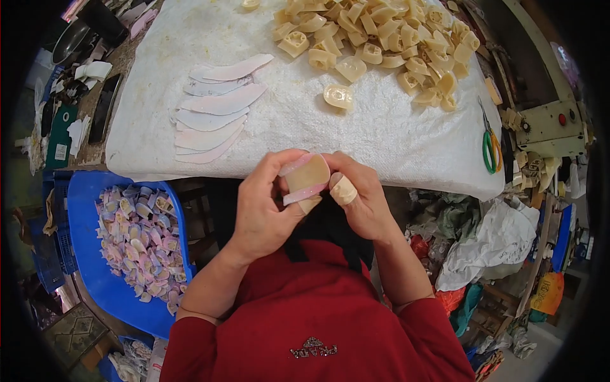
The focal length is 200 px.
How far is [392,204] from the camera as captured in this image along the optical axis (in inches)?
40.47

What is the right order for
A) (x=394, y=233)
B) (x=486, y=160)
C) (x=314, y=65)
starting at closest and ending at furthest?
1. (x=394, y=233)
2. (x=314, y=65)
3. (x=486, y=160)

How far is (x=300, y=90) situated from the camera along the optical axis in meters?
0.265

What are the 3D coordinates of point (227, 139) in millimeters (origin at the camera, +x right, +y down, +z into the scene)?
(-109, -76, 255)

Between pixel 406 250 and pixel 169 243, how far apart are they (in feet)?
1.779

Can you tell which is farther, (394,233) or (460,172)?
(460,172)

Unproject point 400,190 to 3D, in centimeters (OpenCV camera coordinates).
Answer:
(54.7, -1.2, 102.9)

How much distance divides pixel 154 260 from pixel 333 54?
617 millimetres

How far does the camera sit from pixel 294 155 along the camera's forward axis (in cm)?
19.0

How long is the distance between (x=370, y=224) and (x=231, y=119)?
229 millimetres

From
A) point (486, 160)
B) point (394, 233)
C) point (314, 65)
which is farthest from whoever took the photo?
point (486, 160)

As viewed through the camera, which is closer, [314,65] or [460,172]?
[314,65]

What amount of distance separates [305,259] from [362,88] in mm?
307

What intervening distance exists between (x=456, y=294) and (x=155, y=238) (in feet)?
4.749

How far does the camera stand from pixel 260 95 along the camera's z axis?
0.259 meters

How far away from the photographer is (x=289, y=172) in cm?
20.1

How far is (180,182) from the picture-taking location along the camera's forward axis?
0.941 metres

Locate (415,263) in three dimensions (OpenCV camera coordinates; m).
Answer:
(0.157, 0.101, 0.233)

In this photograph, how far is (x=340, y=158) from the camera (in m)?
0.191

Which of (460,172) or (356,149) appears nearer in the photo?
(356,149)

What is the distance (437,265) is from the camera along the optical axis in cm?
89.5

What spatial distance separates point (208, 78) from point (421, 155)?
0.376 metres

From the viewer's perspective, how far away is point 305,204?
19.6 centimetres
